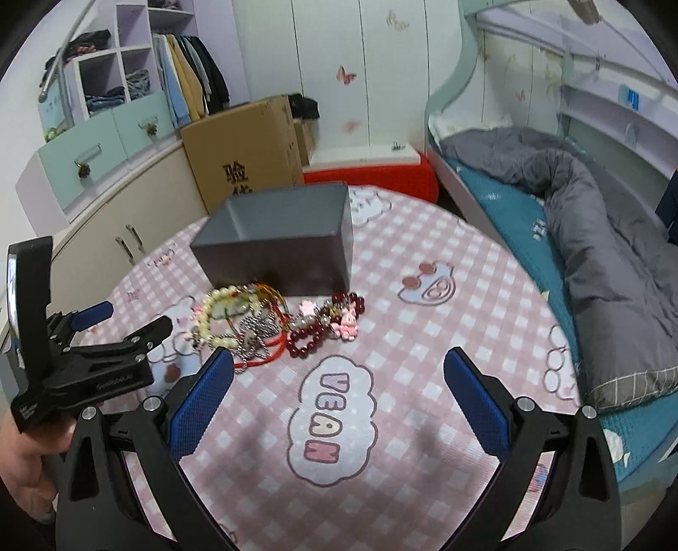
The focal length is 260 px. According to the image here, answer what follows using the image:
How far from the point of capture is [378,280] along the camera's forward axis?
247 millimetres

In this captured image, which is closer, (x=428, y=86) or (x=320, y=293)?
(x=320, y=293)

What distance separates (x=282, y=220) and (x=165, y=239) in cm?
85.0

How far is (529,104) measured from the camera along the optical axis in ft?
3.809

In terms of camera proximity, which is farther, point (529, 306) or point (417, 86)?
point (417, 86)

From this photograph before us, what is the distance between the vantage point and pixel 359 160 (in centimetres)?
137.4

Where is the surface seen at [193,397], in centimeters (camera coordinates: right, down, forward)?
(-4.8, 4.1, 7.2)

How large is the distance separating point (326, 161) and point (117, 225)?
113.9 centimetres

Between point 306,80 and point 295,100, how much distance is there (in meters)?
0.297

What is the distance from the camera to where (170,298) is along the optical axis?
0.265 meters

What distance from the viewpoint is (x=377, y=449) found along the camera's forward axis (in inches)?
5.48

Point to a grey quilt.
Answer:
[593, 237]

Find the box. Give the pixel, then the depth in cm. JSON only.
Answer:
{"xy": [280, 250], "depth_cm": 20.9}

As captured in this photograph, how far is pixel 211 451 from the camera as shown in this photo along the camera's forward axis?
0.142 meters

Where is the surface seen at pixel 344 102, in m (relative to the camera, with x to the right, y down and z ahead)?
(0.040, -1.084, 1.380)

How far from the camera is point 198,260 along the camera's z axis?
0.742 feet

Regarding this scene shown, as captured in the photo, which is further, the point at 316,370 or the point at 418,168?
the point at 418,168

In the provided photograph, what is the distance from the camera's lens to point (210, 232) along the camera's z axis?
248mm

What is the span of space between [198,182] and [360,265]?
1.108 meters
